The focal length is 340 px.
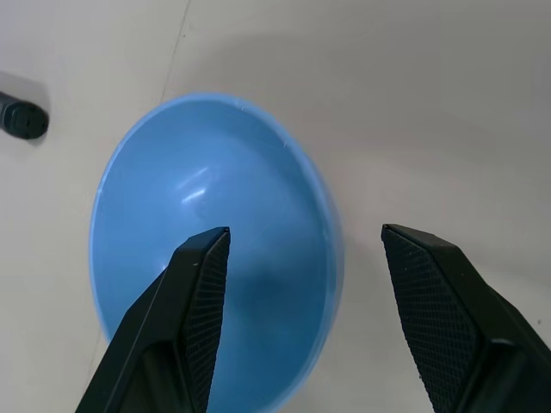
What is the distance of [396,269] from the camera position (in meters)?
0.093

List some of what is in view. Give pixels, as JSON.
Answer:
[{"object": "blue bowl", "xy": [245, 232]}]

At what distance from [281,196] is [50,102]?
0.983ft

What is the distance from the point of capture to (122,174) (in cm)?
17.8

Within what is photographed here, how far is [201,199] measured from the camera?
0.192m

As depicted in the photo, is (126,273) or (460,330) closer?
(460,330)

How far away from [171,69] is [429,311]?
0.232 metres

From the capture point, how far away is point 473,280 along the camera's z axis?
6.7 centimetres

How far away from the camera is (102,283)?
17.8cm

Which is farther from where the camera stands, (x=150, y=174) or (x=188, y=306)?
(x=150, y=174)

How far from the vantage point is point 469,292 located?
0.212 ft

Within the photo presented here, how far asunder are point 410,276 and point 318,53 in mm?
134

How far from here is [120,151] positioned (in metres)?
0.171

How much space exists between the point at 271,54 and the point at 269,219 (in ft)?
0.308

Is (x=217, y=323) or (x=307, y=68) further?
(x=307, y=68)

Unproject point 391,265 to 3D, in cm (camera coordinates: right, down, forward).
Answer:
(3.3, 1.6, 9.7)

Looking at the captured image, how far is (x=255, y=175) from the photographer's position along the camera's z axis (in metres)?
0.177

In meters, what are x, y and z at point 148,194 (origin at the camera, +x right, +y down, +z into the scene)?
(-0.069, -0.008, 0.187)
